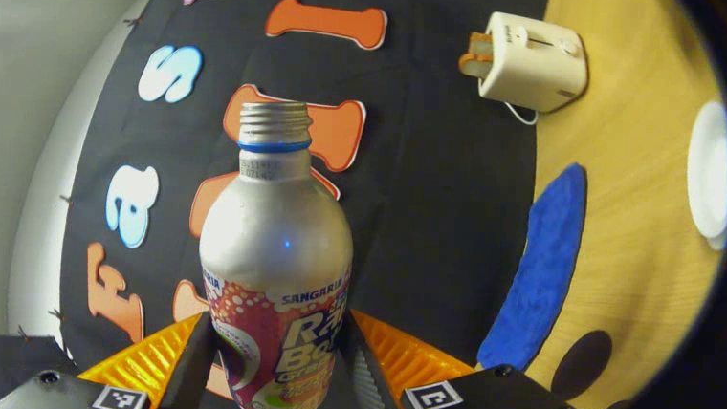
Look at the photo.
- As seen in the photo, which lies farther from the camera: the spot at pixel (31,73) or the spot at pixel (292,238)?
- the spot at pixel (31,73)
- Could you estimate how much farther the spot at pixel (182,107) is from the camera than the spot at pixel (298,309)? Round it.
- 0.58 m
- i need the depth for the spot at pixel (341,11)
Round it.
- 0.57 m
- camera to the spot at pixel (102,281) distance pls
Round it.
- 0.68 m
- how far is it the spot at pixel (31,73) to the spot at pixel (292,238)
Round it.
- 2.11 m
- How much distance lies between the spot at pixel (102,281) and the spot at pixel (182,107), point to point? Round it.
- 0.69 m
